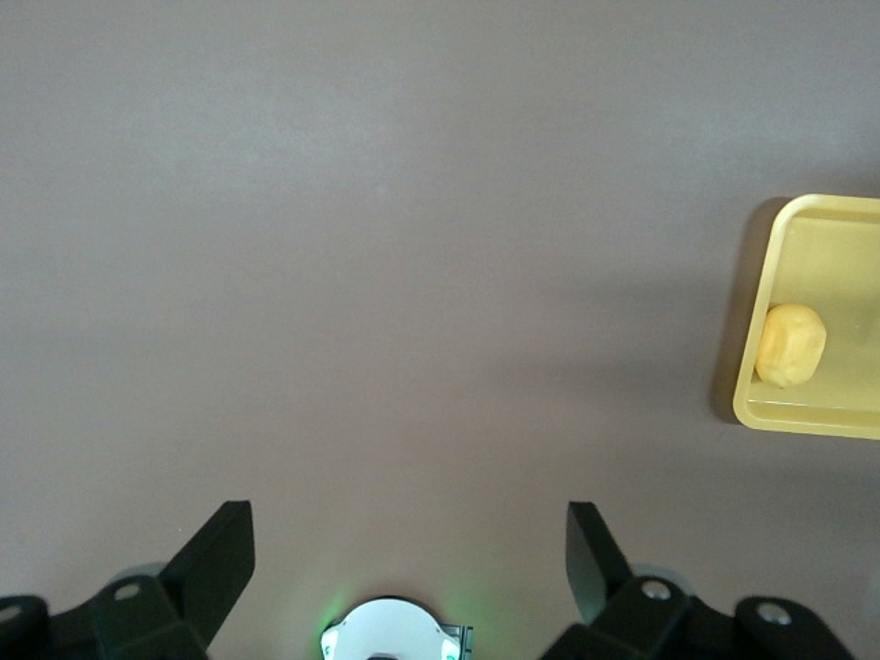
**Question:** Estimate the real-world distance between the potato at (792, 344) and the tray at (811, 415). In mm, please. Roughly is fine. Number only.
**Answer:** 112

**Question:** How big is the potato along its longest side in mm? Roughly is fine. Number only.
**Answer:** 93

